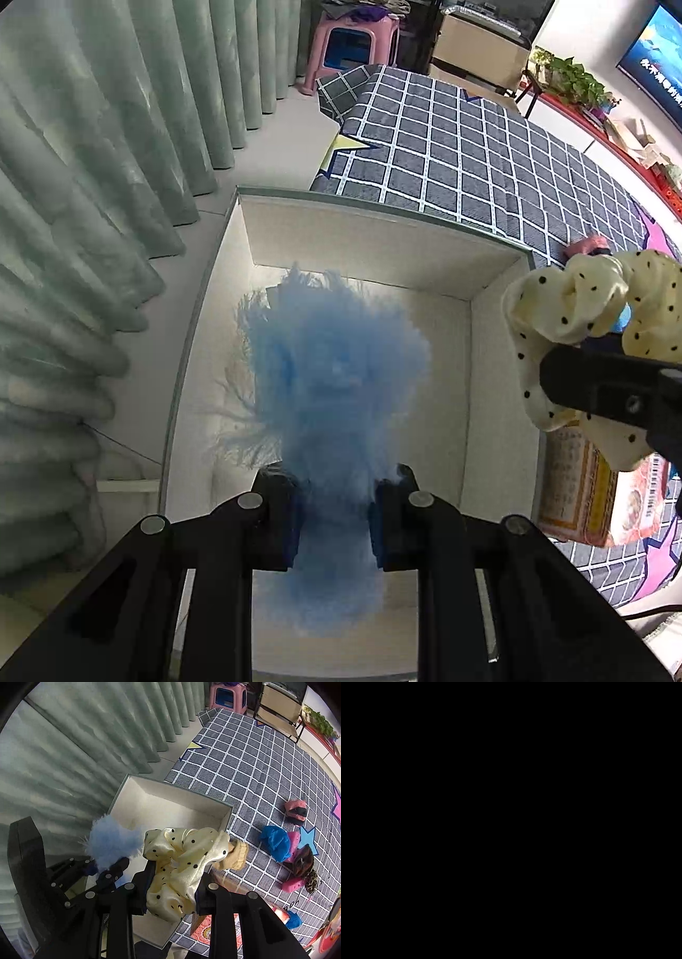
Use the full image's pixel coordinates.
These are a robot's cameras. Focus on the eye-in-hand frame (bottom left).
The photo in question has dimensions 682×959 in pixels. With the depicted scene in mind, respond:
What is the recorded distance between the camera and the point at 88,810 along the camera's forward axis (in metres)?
0.712

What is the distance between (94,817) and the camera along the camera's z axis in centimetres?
76.4

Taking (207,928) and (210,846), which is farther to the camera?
(207,928)

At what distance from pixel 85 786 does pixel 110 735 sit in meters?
0.317

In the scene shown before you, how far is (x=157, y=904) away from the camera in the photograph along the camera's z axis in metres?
0.073

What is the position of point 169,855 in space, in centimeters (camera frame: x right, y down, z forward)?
(-0.1, 2.2, 10.0)

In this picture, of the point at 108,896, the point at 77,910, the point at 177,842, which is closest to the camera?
the point at 77,910

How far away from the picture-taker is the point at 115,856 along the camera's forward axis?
0.159 meters

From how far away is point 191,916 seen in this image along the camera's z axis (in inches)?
10.07

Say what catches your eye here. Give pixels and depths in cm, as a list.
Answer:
- tan scrunchie [236, 854]: 22.2 cm
- cream polka-dot scrunchie [181, 863]: 8.7 cm
- grey checked rug [255, 767]: 27.5 cm

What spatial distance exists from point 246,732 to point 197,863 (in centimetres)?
45.5

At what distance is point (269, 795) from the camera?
0.259 m

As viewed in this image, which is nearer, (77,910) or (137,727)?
(77,910)

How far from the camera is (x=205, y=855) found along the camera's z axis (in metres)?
0.080

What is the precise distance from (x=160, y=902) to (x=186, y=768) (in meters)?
0.318

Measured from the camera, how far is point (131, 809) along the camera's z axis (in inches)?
11.75

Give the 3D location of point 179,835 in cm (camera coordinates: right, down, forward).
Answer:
(0.6, 0.6, 10.2)

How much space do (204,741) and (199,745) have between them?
0.021 metres
